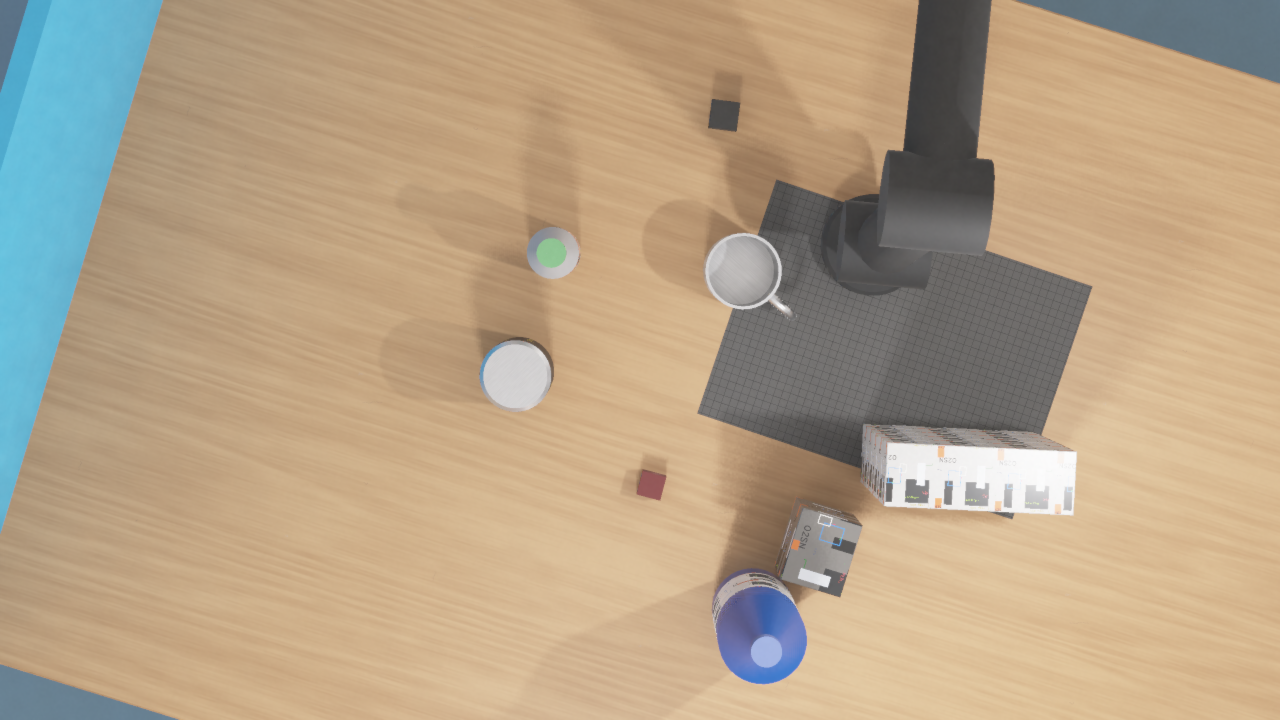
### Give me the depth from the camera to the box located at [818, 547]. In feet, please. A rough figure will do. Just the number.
9

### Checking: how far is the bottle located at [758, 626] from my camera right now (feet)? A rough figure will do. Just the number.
9

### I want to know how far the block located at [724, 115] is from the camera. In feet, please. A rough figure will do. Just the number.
9

